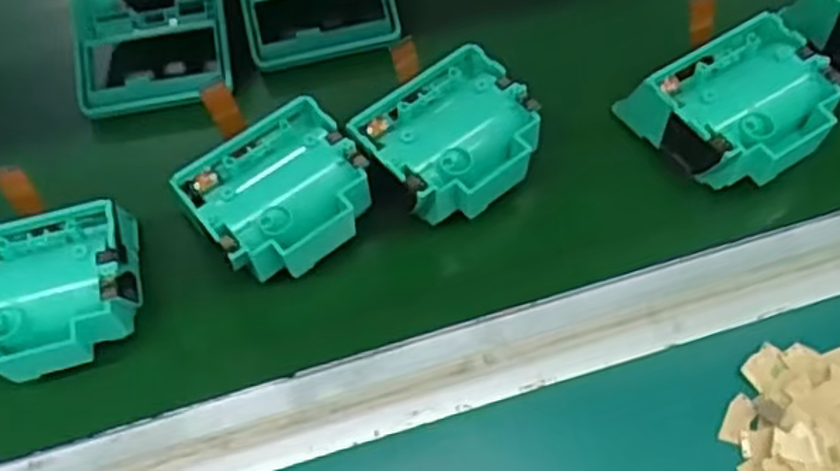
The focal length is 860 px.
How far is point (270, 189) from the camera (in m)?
0.366
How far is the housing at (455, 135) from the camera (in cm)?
39.3
